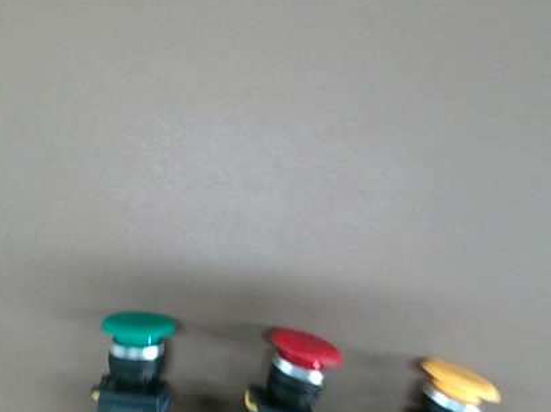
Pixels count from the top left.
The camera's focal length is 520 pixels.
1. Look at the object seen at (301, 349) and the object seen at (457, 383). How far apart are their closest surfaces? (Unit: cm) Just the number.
4.7
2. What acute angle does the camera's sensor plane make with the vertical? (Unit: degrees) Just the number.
86
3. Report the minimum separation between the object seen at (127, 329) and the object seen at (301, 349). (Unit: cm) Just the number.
5.2
